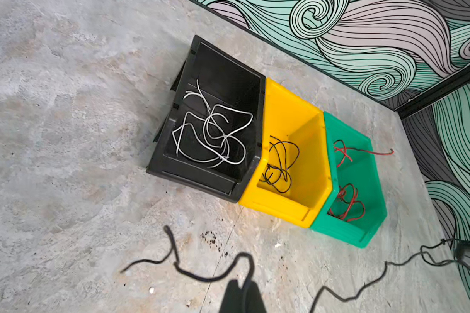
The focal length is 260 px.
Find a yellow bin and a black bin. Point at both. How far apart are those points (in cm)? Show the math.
Yellow bin: pixel (294, 119), depth ~ 45.3 cm
Black bin: pixel (232, 85), depth ~ 41.0 cm
Gap in the image plane ~ 11.6 cm
Depth gap = 45.3 - 41.0 = 4.3 cm
Straight-line distance = sqrt(gap in the image plane**2 + depth gap**2) = sqrt(11.6**2 + 4.3**2) = 12.4 cm
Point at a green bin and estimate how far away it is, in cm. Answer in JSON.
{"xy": [358, 172], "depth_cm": 47.4}
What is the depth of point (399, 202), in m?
0.600
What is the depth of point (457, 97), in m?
0.747
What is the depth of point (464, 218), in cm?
67.5
